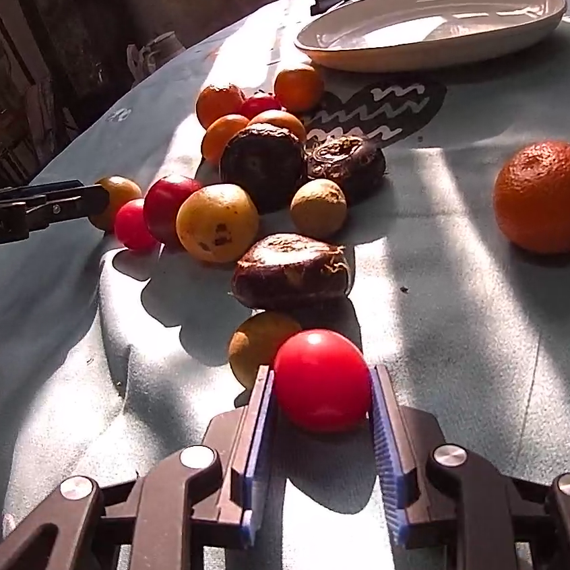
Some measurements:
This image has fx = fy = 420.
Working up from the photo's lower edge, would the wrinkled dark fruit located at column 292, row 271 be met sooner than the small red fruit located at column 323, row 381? no
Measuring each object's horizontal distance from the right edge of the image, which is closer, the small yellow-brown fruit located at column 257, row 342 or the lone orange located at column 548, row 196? the lone orange
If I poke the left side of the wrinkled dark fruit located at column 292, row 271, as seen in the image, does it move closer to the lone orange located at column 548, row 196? yes
